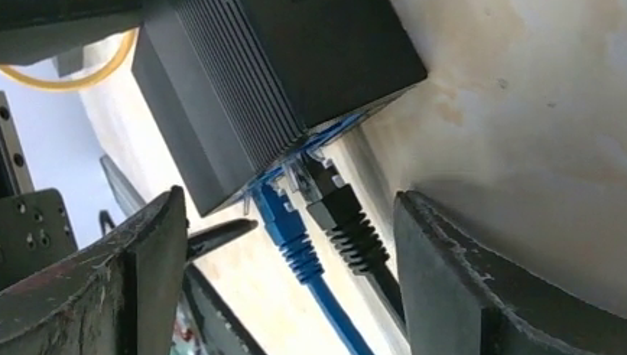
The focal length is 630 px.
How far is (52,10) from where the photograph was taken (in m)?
0.208

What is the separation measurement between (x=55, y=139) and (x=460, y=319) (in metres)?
0.864

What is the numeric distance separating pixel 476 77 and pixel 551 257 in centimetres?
3.5

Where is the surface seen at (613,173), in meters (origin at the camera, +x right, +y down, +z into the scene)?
(0.044, -0.001, 0.093)

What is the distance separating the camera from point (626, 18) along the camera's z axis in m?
0.079

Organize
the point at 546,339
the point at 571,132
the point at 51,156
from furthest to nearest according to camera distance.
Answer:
the point at 51,156 > the point at 571,132 > the point at 546,339

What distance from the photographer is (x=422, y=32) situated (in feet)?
0.385

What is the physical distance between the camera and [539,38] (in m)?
0.093

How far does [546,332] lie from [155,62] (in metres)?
0.162

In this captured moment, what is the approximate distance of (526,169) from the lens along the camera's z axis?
10.9 cm

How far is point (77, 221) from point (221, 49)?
844mm

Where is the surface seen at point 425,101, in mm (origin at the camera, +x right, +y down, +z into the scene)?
(23, -16, 127)

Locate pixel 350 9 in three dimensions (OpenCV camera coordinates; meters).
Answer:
(0.007, -0.032, 0.118)

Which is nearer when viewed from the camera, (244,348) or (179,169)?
(179,169)

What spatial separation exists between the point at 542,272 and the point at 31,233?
191 millimetres

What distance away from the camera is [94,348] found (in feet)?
0.272

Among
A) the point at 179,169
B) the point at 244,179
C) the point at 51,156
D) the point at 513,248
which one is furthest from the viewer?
the point at 51,156

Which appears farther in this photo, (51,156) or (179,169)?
(51,156)

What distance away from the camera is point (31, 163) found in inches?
33.83

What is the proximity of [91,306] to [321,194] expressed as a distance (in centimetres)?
7.9

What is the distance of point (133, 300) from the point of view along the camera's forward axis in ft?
0.330

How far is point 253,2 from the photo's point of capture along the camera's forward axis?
0.113 metres

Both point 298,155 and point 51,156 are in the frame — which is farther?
point 51,156
